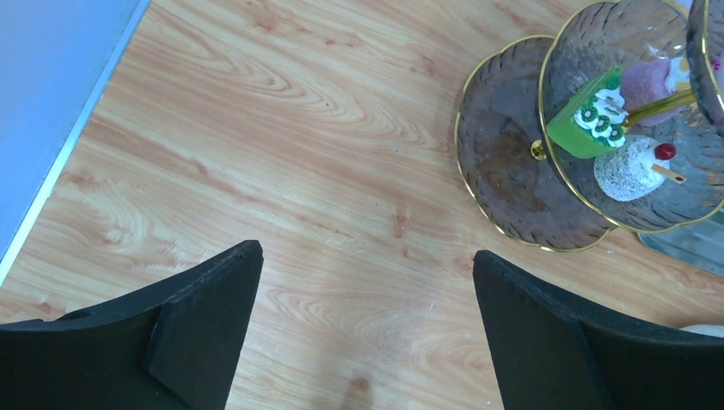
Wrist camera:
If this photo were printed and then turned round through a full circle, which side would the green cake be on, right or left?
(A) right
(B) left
(A)

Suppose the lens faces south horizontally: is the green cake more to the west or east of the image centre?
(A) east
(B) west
(B)

